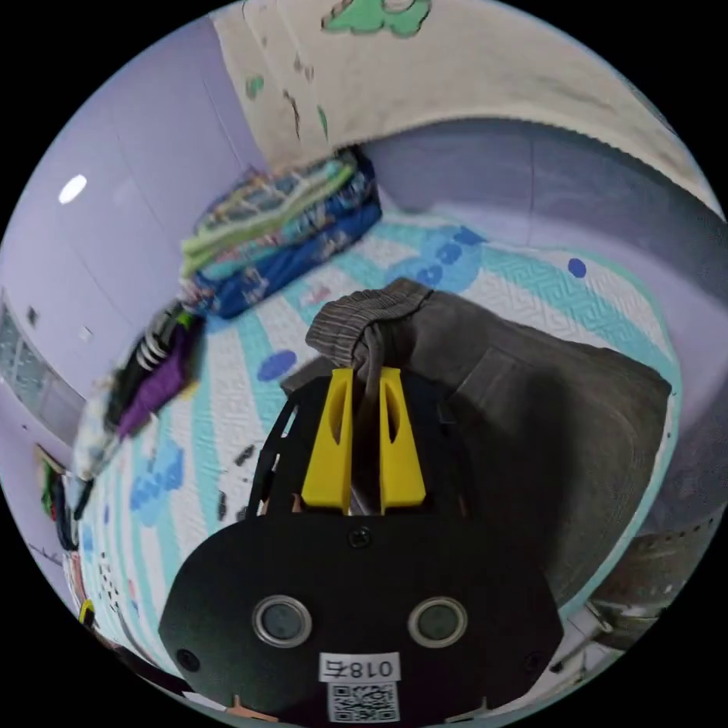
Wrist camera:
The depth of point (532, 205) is 8.9 inches.
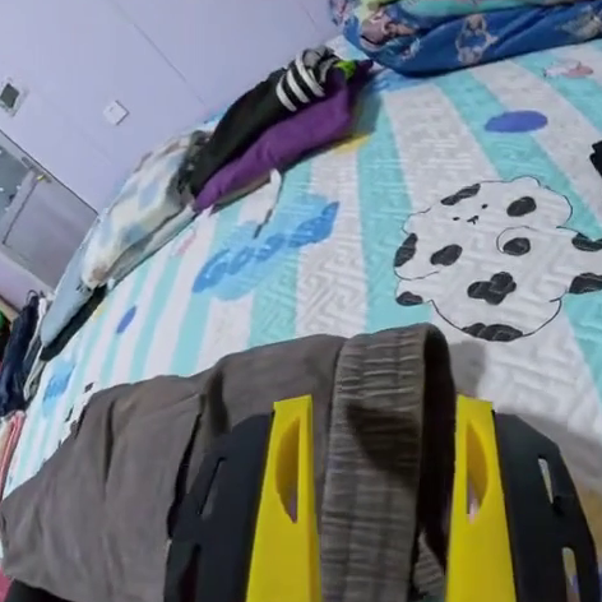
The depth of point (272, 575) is 2.2 inches.
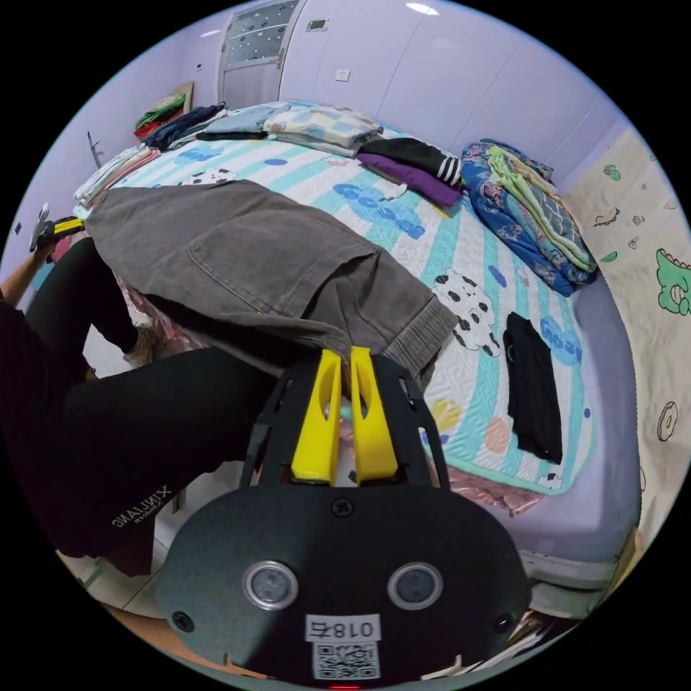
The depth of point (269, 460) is 2.4 inches.
